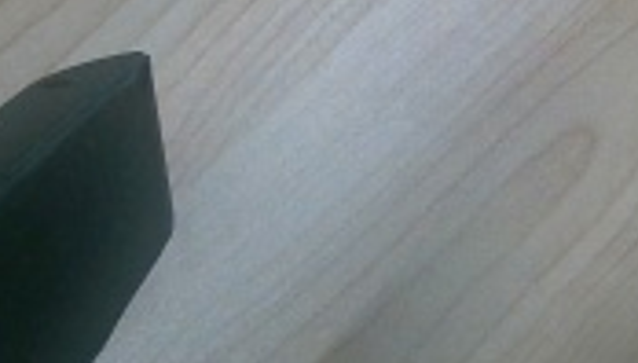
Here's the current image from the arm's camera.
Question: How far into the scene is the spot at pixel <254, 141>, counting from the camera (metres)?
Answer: 0.15 m

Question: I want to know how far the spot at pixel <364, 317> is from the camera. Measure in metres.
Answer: 0.13 m

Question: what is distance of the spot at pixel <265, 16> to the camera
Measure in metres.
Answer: 0.16 m

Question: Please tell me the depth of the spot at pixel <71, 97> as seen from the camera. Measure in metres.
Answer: 0.09 m

